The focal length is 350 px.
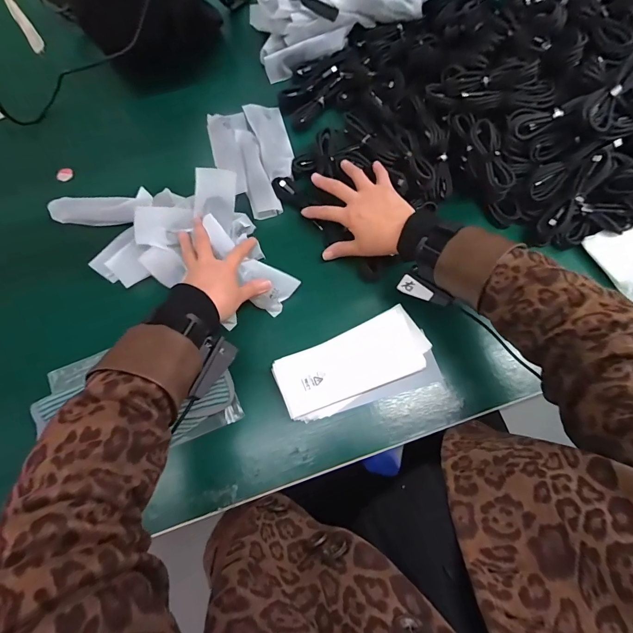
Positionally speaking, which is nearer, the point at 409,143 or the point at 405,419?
the point at 405,419

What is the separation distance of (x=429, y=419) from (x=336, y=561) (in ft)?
0.755

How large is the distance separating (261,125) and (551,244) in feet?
1.531

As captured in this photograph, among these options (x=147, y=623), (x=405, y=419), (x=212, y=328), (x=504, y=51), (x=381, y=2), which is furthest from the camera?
(x=381, y=2)

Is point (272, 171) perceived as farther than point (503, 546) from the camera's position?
Yes

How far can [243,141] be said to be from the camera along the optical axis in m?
0.541

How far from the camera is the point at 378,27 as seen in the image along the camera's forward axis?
605mm

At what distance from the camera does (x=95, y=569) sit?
20.2cm

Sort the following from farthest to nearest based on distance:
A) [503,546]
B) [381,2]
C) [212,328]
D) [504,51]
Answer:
[381,2]
[504,51]
[212,328]
[503,546]

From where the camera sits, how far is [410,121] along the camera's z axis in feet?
1.743

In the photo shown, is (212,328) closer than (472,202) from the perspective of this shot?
Yes

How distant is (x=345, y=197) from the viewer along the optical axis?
477mm

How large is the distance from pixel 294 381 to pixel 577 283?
0.300 m

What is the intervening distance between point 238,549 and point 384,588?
0.402 ft

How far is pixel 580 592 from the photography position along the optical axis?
19.1 cm

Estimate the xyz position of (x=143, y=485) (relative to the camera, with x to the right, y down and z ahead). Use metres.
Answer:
(-0.128, 0.125, 0.263)

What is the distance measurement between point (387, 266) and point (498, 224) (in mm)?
192

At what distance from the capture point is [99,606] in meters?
0.187

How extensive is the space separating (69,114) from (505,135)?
2.486 feet

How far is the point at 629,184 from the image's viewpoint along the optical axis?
451 mm

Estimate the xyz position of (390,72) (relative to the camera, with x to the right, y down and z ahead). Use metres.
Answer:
(0.111, -0.367, 0.531)

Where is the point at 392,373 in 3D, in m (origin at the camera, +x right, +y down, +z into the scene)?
(0.093, 0.069, 0.432)

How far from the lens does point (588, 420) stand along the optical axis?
0.274 metres
